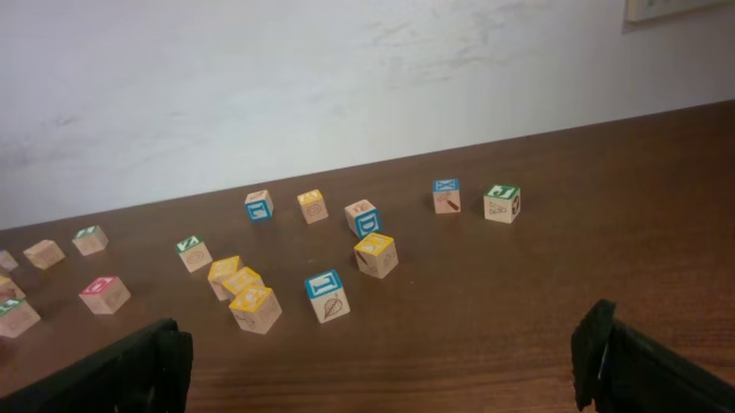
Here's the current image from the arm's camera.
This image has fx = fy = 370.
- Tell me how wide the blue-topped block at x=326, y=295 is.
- Probably around 1.2 inches.
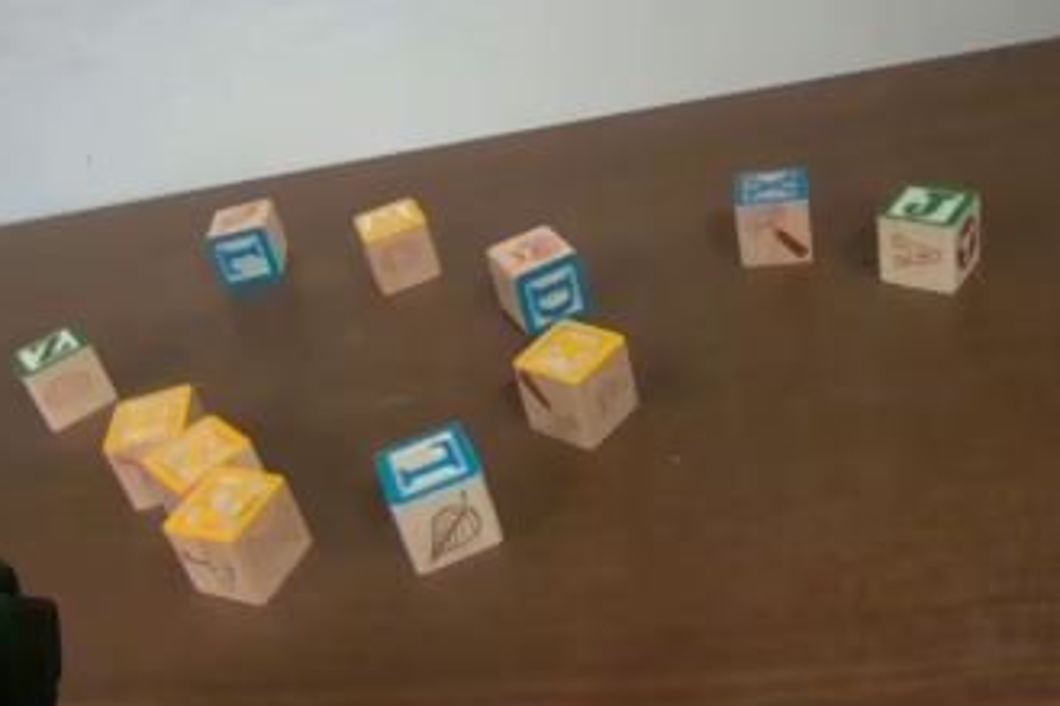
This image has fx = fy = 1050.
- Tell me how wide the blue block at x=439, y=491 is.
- Probably around 1.2 inches.
